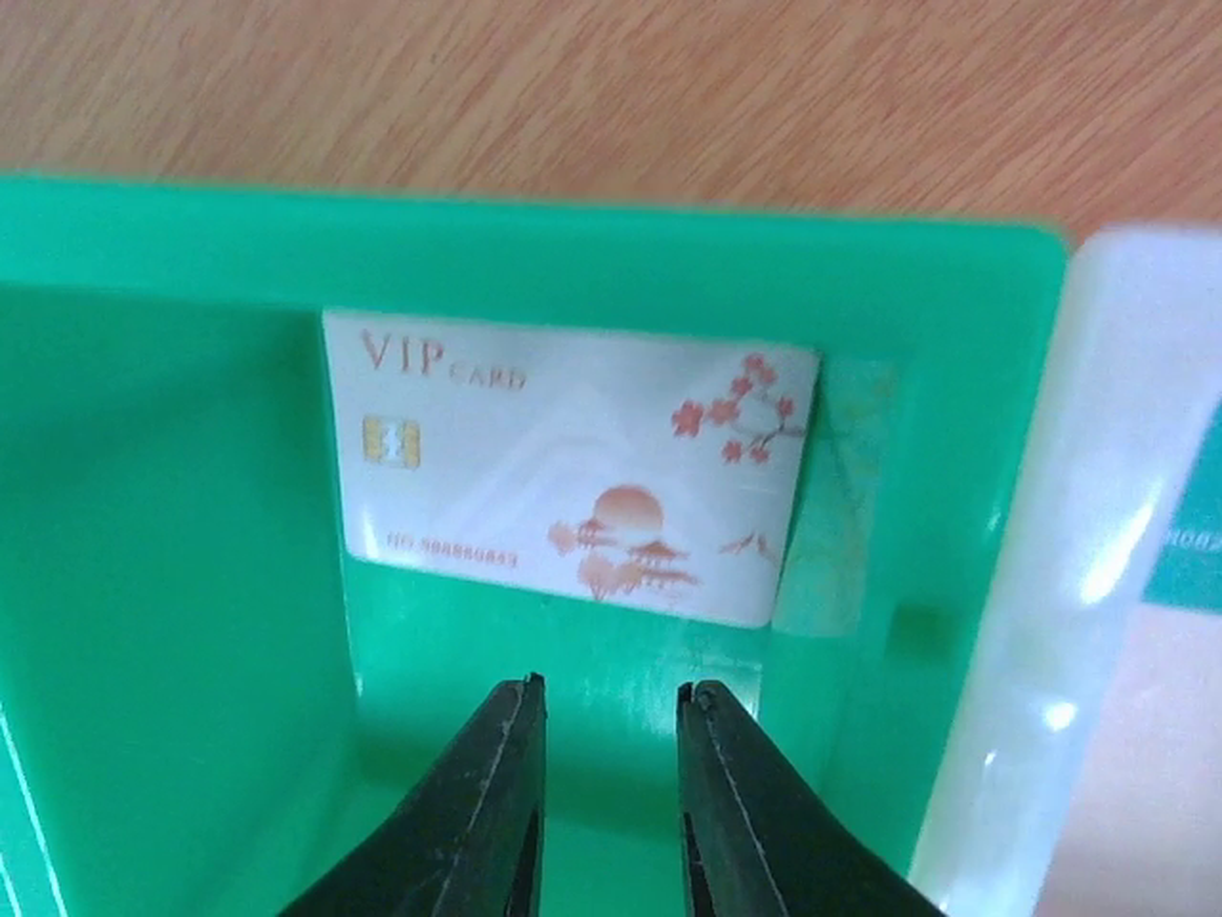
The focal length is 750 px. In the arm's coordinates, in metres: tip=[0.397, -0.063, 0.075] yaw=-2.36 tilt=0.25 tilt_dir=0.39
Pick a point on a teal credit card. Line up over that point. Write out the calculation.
Teal credit card: pixel (1186, 581)
Going straight down, the gripper lands at: (670, 553)
Error right in the image ≈ 0.088 m
Error up in the image ≈ 0.000 m
Image right, in the arm's axes = (cos(yaw), sin(yaw)) = (cos(-2.36), sin(-2.36)) = (-0.710, -0.704)
Image up, in the arm's axes = (-sin(yaw), cos(yaw)) = (0.704, -0.710)
Move = error right * image right + error up * image up = 0.088 * (-0.710, -0.704) + 0.000 * (0.704, -0.710) = (-0.062, -0.062) m
New position = tip + move = (0.397, -0.063) + (-0.062, -0.062) = (0.335, -0.125) m
Distance to move = sqrt((-0.062)^2 + (-0.062)^2) = 0.088 m
Lined up already (within 0.02 m)? 0.088 >= 0.02, so no
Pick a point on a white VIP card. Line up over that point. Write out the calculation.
White VIP card: pixel (604, 467)
Going straight down, the gripper lands at: (670, 553)
Error right in the image ≈ -0.012 m
Error up in the image ≈ 0.016 m
Image right, in the arm's axes = (cos(yaw), sin(yaw)) = (cos(-2.36), sin(-2.36)) = (-0.710, -0.704)
Image up, in the arm's axes = (-sin(yaw), cos(yaw)) = (0.704, -0.710)
Move = error right * image right + error up * image up = -0.012 * (-0.710, -0.704) + 0.016 * (0.704, -0.710) = (0.020, -0.003) m
New position = tip + move = (0.397, -0.063) + (0.020, -0.003) = (0.417, -0.066) m
Distance to move = sqrt(0.020^2 + (-0.003)^2) = 0.02022 m
Lined up already (within 0.02 m)? 0.02022 >= 0.02, so no
